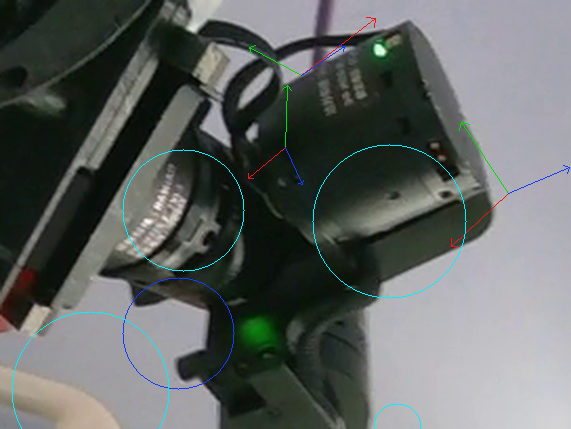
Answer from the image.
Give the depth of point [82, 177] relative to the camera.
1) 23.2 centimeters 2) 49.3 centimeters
1)
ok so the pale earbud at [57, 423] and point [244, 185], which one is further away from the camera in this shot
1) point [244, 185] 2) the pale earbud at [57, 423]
1)
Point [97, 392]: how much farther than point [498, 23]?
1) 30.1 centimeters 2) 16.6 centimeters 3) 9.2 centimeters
2)
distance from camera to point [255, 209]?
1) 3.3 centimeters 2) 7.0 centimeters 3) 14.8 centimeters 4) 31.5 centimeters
4)
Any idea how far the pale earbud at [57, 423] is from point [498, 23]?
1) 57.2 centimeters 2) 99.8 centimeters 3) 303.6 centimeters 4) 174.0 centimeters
1)
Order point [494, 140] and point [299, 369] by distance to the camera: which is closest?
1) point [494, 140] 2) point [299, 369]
2)
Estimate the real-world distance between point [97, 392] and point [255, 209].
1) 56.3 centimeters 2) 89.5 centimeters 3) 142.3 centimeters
1)
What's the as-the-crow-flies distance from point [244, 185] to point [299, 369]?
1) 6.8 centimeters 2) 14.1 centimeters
1)
